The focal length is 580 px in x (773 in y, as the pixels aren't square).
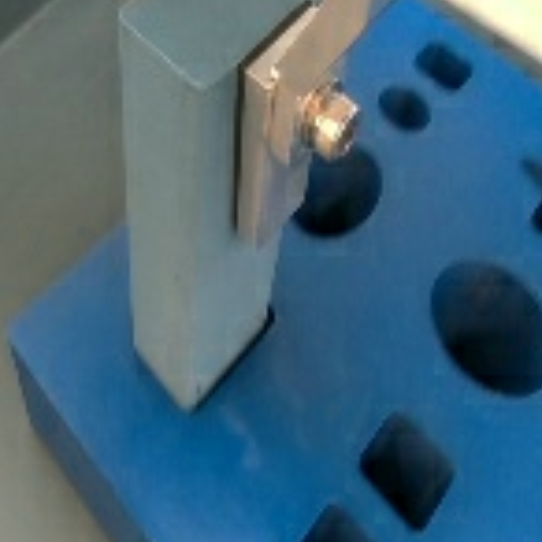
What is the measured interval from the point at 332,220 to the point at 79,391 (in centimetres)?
13.6

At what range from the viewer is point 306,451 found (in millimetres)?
176

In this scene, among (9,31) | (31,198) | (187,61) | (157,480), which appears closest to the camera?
(187,61)

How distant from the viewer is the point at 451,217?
0.760 ft

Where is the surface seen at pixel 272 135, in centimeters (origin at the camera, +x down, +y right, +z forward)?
(-2.1, 0.0, 12.1)

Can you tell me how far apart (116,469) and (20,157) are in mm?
161

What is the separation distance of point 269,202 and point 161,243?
1.12 inches

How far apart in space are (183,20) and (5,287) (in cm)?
16.0

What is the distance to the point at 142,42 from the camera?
0.378 feet

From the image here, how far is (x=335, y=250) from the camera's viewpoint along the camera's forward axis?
21.4 centimetres

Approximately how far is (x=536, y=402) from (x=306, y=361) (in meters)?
0.075

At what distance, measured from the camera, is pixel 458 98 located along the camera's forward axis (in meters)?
0.265

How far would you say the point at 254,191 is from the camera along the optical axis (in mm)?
131

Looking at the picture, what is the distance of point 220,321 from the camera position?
164 mm

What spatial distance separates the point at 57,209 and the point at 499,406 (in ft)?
0.632

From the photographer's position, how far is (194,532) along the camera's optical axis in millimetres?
158

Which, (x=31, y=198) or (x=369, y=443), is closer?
(x=369, y=443)

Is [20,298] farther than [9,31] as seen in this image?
No

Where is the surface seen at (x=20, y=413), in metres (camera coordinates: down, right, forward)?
(0.042, -0.097, 0.213)

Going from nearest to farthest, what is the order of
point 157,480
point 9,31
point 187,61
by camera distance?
point 187,61 < point 157,480 < point 9,31

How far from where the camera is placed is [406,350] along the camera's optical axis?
199 millimetres

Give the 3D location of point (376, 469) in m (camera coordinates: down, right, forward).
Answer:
(0.052, 0.036, 0.208)

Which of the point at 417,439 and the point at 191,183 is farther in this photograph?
the point at 417,439
